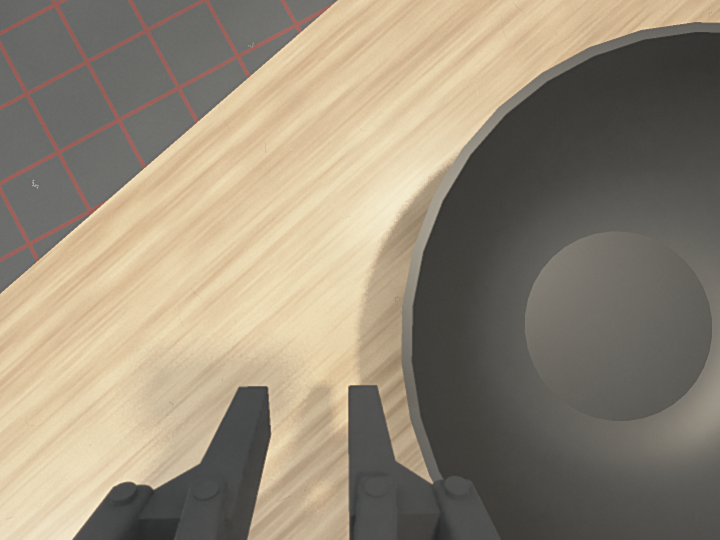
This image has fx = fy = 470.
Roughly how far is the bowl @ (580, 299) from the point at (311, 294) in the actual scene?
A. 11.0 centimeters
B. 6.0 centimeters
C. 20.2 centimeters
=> A. 11.0 centimeters
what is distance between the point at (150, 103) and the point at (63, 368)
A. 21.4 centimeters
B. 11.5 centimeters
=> B. 11.5 centimeters
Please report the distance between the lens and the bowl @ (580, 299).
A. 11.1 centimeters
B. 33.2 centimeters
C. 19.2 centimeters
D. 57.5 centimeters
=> C. 19.2 centimeters
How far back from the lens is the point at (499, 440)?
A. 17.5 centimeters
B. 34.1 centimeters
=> A. 17.5 centimeters
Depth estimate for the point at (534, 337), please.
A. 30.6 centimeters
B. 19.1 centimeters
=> B. 19.1 centimeters
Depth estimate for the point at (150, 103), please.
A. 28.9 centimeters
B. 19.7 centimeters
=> B. 19.7 centimeters
